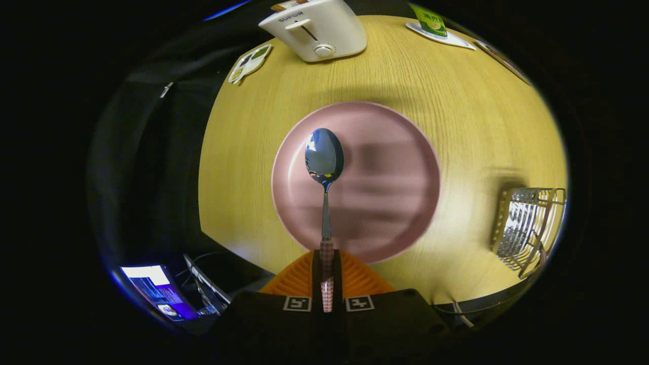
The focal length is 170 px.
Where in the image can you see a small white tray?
[250,63]

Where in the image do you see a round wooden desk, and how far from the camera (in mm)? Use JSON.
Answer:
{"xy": [456, 121], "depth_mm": 143}

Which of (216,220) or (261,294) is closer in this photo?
(261,294)

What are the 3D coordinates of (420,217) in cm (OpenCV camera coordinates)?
(9.7, 3.5, 15.6)

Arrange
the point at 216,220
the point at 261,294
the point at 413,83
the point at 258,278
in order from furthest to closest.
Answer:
1. the point at 258,278
2. the point at 216,220
3. the point at 413,83
4. the point at 261,294

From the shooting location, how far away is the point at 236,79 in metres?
0.314

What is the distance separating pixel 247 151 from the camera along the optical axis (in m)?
0.284

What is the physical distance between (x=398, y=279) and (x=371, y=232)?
0.093 m

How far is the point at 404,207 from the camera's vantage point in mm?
171

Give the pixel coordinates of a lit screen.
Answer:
(154,291)

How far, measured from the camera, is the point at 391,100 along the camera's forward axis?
177 mm

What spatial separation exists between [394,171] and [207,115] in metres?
0.938

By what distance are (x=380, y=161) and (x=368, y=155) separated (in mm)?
16

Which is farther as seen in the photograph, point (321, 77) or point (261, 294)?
point (321, 77)

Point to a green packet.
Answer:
(428, 23)

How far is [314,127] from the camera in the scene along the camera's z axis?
20.7 centimetres

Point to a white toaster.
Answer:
[317, 28]

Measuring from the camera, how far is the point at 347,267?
0.354ft

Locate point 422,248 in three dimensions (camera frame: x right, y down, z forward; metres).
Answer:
(0.114, 0.083, 0.168)

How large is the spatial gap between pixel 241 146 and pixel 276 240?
0.718 ft

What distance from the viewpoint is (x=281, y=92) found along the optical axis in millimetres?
253

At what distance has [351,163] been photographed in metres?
0.199
